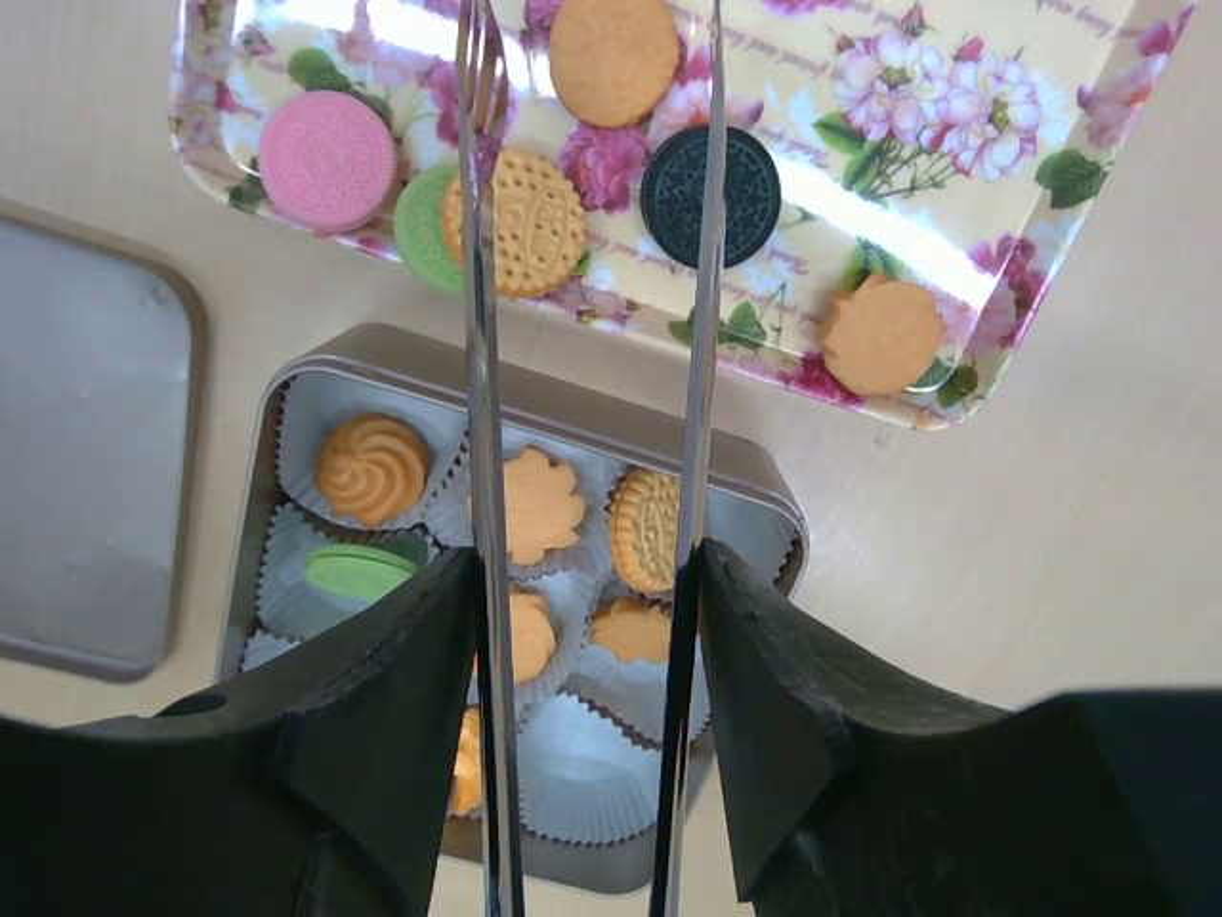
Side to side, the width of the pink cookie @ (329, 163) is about 0.043 m.
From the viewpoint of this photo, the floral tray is 0.252 m away.
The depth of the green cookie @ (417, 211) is 0.243 m.
